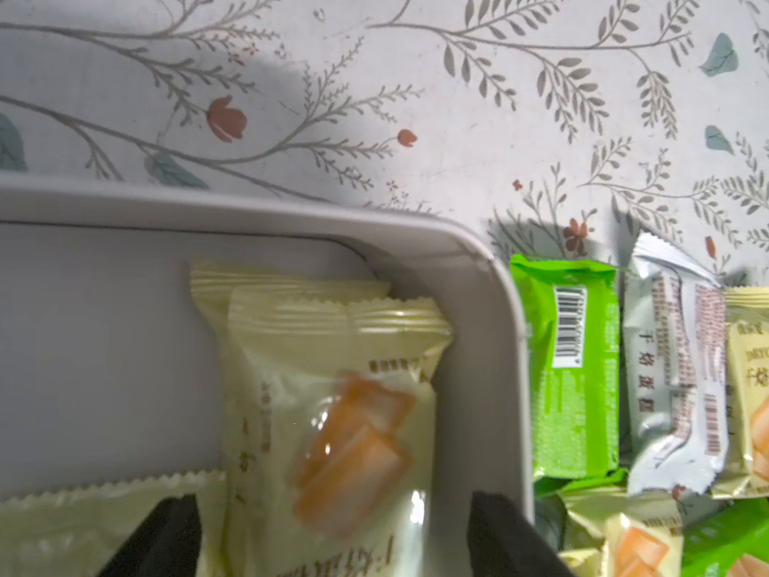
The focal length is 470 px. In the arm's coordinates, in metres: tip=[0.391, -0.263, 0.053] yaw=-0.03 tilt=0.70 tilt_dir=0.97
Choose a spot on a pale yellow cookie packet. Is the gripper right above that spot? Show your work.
Pale yellow cookie packet: pixel (335, 365)
Spot straight below the gripper: (326, 520)
Gap right in the picture ≈ 0.001 m
Gap up in the picture ≈ 0.029 m
Picture right, in the arm's axes = (cos(yaw), sin(yaw)) = (cos(-0.03), sin(-0.03)) = (1.000, -0.030)
Picture up, in the arm's axes = (-sin(yaw), cos(yaw)) = (0.030, 1.000)
Move = gap right · picture right + gap up · picture up = 0.001 · (1.000, -0.030) + 0.029 · (0.030, 1.000) = (0.002, 0.029) m
New position = tip + move = (0.391, -0.263) + (0.002, 0.029) = (0.393, -0.234) m
Length of the move = √(0.002² + 0.029²) = 0.029 m
Lined up (within 0.02 m)? 0.029 ≥ 0.02, so no
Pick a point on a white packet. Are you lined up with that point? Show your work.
White packet: pixel (672, 295)
Spot straight below the gripper: (326, 520)
Gap right in the picture ≈ 0.147 m
Gap up in the picture ≈ 0.042 m
Picture right, in the arm's axes = (cos(yaw), sin(yaw)) = (cos(-0.03), sin(-0.03)) = (1.000, -0.030)
Picture up, in the arm's axes = (-sin(yaw), cos(yaw)) = (0.030, 1.000)
Move = gap right · picture right + gap up · picture up = 0.147 · (1.000, -0.030) + 0.042 · (0.030, 1.000) = (0.148, 0.038) m
New position = tip + move = (0.391, -0.263) + (0.148, 0.038) = (0.539, -0.225) m
Length of the move = √(0.148² + 0.038²) = 0.153 m
Lined up (within 0.02 m)? 0.153 ≥ 0.02, so no
